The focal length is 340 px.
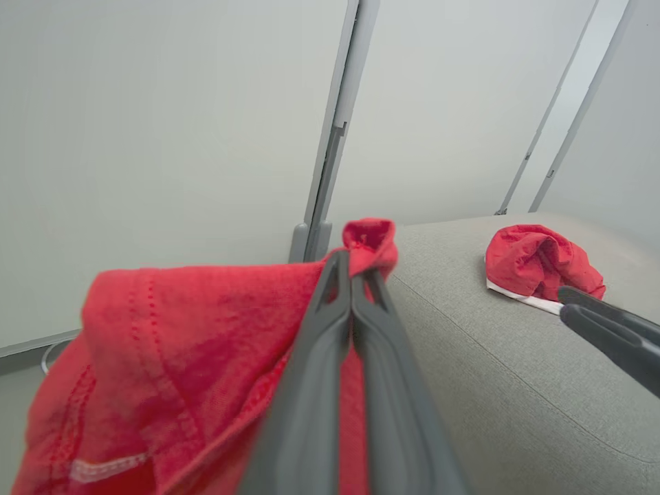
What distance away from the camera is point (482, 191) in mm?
1346

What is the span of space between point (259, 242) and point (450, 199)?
2.512 ft

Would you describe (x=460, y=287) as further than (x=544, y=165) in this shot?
No

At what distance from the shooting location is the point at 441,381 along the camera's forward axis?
0.445 m

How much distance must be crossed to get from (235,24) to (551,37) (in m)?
1.111

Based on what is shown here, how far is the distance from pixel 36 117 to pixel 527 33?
124.4 cm

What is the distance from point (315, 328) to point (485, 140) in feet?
4.200

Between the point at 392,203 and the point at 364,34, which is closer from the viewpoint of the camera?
the point at 364,34

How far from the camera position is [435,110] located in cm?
92.3

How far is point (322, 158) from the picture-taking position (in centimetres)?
79.3

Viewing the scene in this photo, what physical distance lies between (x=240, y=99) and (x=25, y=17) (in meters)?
0.295

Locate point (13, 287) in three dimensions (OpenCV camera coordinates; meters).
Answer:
(-0.501, 0.064, 0.556)

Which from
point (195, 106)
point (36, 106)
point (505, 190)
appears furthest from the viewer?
point (505, 190)

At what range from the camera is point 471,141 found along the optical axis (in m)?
1.112

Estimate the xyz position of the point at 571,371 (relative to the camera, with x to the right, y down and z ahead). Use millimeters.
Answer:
(292, 151, 381)

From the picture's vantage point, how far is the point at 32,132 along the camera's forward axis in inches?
18.57

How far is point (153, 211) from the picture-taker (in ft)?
2.060

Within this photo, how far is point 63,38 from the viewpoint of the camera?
438 mm

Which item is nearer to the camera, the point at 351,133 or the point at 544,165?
the point at 351,133

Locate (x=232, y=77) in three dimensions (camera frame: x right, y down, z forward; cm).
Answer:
(-16.8, -29.6, 58.6)

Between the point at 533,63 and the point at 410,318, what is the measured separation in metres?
1.112

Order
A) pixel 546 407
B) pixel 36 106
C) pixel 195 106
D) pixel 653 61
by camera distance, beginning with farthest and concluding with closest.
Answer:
pixel 653 61
pixel 195 106
pixel 36 106
pixel 546 407

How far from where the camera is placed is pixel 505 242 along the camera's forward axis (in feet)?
1.720
